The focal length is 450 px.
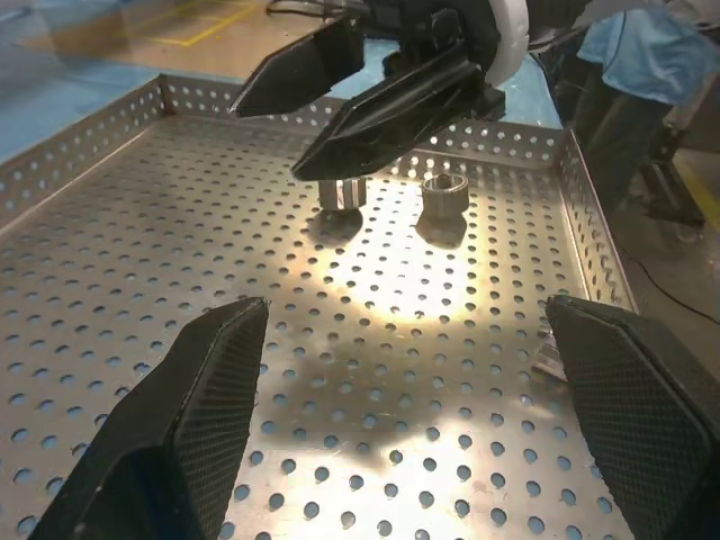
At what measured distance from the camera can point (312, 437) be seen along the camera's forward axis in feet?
0.652

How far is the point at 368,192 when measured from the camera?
360 millimetres

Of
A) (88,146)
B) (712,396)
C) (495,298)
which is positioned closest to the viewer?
(712,396)

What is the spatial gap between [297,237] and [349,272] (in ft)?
0.165

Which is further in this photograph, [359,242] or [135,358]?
[359,242]

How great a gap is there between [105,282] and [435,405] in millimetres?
204

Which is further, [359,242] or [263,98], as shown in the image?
[359,242]

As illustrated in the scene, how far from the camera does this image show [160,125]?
1.415ft

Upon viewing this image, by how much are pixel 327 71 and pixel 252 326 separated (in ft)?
0.549

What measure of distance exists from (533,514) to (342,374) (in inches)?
4.09

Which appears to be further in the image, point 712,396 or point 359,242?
point 359,242

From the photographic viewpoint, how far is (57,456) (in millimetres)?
187

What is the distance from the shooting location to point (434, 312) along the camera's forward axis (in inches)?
10.35

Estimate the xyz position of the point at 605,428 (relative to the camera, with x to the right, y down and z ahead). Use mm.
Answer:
(45, 28, 79)

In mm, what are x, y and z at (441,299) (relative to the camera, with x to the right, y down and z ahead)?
(51, 15, 271)

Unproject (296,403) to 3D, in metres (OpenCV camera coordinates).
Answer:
(-0.029, 0.061, 0.211)

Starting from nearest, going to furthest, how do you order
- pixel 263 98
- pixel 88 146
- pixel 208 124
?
1. pixel 263 98
2. pixel 88 146
3. pixel 208 124

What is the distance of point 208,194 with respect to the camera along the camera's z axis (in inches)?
13.59

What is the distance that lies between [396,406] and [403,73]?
14.7 cm

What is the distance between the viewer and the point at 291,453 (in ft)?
0.632

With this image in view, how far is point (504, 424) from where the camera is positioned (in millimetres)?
209

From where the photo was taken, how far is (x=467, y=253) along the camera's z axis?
308 millimetres

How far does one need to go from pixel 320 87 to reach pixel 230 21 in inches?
26.44
